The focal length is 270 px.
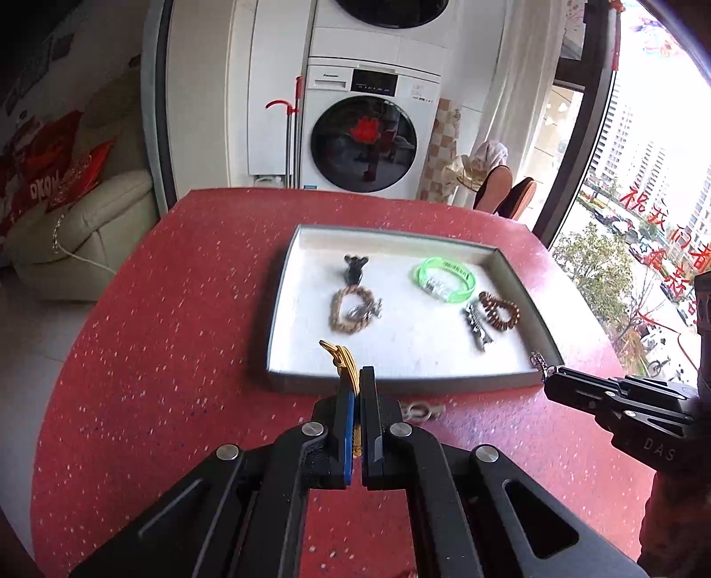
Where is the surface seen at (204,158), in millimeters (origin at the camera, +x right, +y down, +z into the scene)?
(-600, -568, 833)

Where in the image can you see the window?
[644,200]

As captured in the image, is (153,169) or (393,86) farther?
(393,86)

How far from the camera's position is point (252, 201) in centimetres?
44.6

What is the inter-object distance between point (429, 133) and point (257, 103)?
2.679 feet

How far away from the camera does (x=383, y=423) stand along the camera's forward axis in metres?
0.085

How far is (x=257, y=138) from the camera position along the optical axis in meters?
1.064

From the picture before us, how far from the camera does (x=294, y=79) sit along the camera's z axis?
87.6 centimetres

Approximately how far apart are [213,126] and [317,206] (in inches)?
28.90

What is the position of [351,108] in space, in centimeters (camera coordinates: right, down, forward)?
(-3.4, -86.5, 98.5)

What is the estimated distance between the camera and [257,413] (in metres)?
0.199

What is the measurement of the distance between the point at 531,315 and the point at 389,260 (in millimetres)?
197

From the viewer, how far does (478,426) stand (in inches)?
8.38

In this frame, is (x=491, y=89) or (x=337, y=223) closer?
(x=337, y=223)

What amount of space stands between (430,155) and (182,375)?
55.78 inches

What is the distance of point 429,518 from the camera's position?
46 mm

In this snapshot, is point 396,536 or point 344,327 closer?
point 396,536

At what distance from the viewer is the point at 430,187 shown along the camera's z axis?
4.440ft
